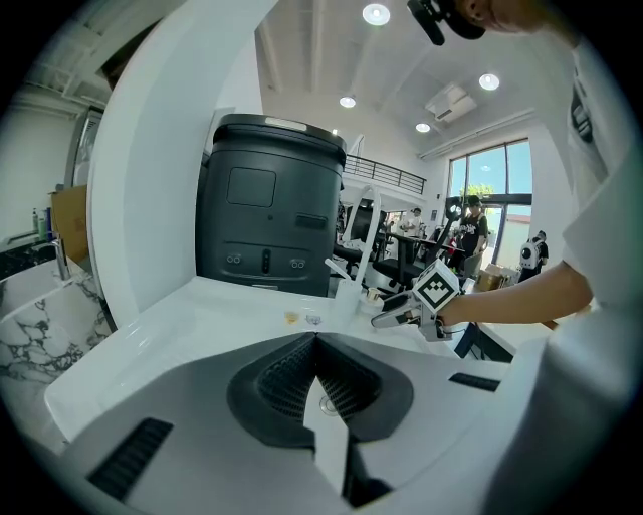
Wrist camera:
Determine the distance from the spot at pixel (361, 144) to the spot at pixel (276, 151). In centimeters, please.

523.7 cm or so.

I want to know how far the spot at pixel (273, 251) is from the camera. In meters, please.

Its depth is about 0.504 m.

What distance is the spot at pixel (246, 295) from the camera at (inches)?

About 14.3 in from the camera.

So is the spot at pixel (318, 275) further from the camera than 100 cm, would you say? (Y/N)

N.

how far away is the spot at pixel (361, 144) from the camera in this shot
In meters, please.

I'd say 4.112 m.

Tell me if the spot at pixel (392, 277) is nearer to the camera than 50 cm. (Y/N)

N.

